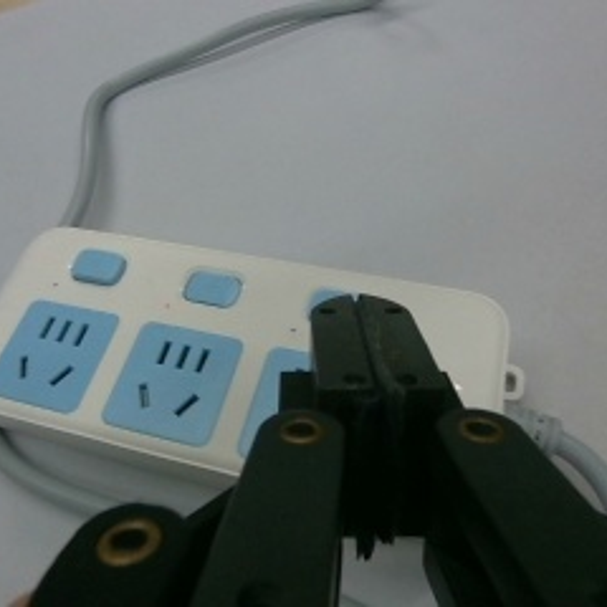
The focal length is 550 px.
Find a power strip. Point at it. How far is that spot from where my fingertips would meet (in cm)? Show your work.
Where the fingertips would meet: pixel (358, 340), depth: about 11.4 cm
Power strip: pixel (142, 335), depth: about 17.0 cm
Forward = object depth - fingertip depth = 17.0 - 11.4 = 5.6 cm
Right of the fingertips: about -6.2 cm
Down from the fingertips: about 0.2 cm
Straight-line distance = sqrt(forward^2 + right^2 + down^2) = sqrt(5.6^2 + (-6.2)^2 + 0.2^2) = 8.4 cm
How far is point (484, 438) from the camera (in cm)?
7.0
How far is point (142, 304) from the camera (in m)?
0.177
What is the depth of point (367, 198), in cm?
23.0
